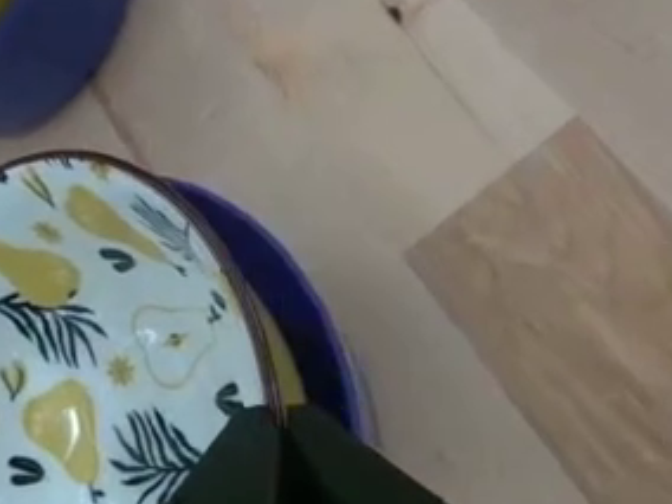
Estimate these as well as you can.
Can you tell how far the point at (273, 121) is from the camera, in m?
The camera is 0.202m from the point at (273, 121).
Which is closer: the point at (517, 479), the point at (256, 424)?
The point at (256, 424), I think.
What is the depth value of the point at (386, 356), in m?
Its depth is about 0.177m.
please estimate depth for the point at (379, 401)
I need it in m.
About 0.175m from the camera.
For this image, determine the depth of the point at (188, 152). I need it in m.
Depth: 0.210m.
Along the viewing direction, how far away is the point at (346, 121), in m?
Close to 0.193m.
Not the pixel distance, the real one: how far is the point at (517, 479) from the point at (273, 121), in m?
Approximately 0.105m.
